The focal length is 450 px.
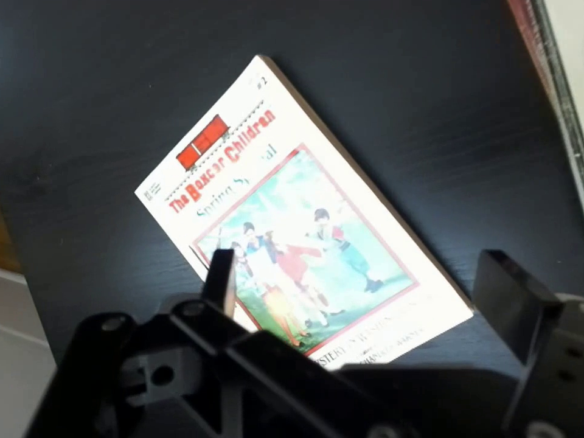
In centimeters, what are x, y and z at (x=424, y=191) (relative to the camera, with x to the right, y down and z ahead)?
(7.6, -1.6, 26.3)

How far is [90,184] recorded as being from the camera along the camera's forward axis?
33.6 cm

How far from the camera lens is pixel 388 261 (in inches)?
10.55

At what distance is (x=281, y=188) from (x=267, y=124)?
40 millimetres

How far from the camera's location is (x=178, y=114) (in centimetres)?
30.1

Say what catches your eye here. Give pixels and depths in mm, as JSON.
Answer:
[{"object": "book", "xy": [297, 224], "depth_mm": 280}]

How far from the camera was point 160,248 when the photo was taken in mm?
327

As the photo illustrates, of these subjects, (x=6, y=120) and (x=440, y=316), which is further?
(x=6, y=120)

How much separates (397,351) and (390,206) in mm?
89

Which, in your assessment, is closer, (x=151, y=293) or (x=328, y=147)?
(x=328, y=147)

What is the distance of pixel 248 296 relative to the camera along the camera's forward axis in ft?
0.987

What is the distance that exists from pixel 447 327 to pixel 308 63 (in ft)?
0.578

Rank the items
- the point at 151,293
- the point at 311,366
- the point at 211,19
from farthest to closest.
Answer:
the point at 151,293
the point at 211,19
the point at 311,366

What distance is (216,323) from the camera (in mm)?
108

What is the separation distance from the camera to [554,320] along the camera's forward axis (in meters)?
0.117

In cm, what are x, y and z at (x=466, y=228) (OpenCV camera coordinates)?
(9.9, 0.5, 26.0)

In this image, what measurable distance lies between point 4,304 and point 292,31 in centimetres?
85.4

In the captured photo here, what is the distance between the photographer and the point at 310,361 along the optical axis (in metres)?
0.090
